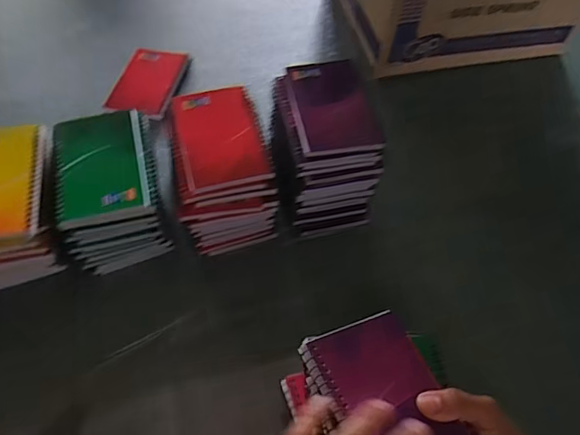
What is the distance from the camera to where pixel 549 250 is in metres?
0.461

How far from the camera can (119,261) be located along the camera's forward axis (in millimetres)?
486

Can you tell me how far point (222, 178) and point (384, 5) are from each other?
0.341 metres

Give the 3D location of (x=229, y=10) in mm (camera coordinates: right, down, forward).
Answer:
(-103, -355, 799)

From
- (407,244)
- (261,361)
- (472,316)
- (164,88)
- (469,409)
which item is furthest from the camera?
(164,88)

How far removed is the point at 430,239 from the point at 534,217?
12.1cm

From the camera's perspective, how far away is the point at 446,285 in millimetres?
537

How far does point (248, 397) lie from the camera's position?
434 mm

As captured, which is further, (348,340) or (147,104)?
(147,104)

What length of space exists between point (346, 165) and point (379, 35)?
27.1 cm

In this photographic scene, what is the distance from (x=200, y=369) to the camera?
17.53 inches

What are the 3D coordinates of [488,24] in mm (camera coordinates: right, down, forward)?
(274, -266, 641)

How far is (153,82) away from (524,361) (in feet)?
1.893

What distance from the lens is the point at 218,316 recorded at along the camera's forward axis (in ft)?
1.572

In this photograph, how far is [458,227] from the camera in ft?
1.773

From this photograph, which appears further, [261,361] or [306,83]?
[306,83]

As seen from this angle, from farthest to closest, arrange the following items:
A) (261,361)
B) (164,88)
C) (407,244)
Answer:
1. (164,88)
2. (407,244)
3. (261,361)

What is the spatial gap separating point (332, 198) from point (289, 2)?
456 mm

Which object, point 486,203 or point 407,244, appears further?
point 407,244

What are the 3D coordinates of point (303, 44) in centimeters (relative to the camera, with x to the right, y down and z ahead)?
(2.1, -26.6, 71.7)

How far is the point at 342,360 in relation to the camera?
331 mm

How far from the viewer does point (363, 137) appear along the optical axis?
47.0 cm

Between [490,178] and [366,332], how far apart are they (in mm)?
272
